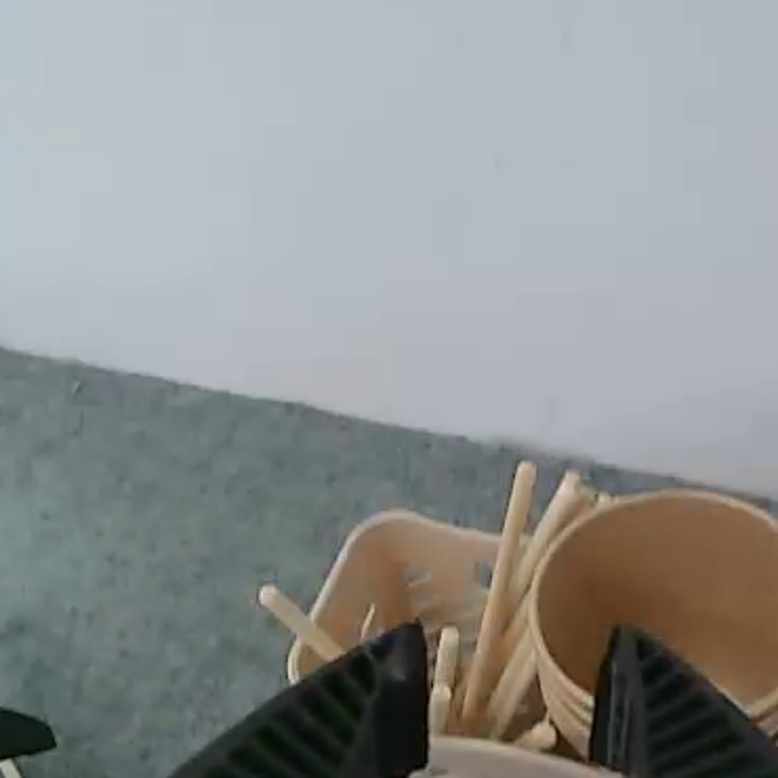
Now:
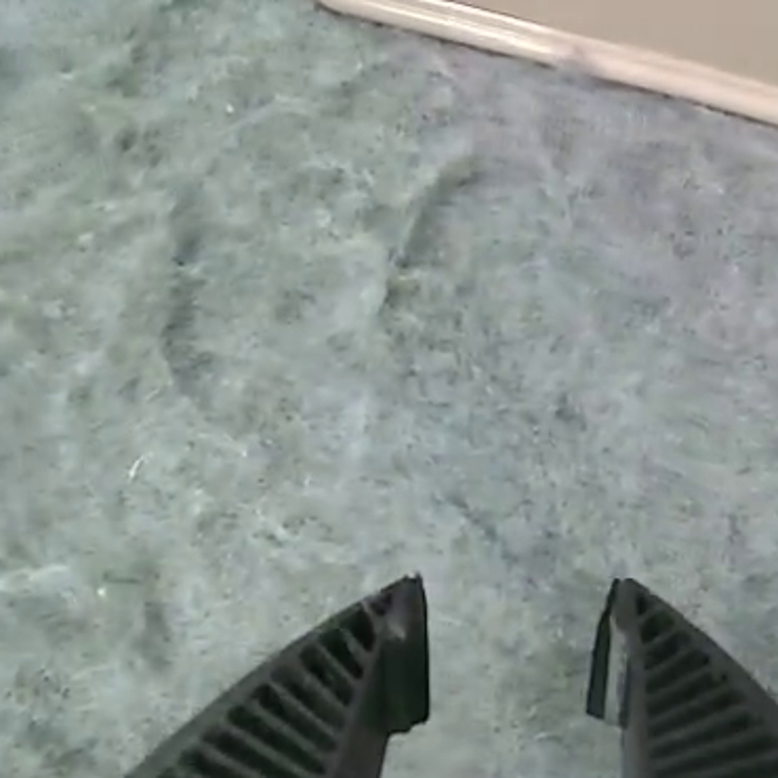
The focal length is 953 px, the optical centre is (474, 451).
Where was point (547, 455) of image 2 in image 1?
out of view
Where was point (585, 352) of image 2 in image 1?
out of view
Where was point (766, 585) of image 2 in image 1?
out of view
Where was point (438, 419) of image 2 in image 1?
out of view
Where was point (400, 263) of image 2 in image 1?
out of view
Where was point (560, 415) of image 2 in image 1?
out of view
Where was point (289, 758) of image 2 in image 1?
on the gripper
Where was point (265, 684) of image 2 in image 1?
on the gripper
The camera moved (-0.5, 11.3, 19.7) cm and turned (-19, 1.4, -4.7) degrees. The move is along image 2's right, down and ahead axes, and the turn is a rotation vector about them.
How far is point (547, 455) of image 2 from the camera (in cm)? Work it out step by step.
Match in image 1: out of view, so can't triangulate
Estimated depth ~ 17.9 cm
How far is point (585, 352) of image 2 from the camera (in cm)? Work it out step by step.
Match in image 1: out of view, so can't triangulate
Estimated depth ~ 18.7 cm
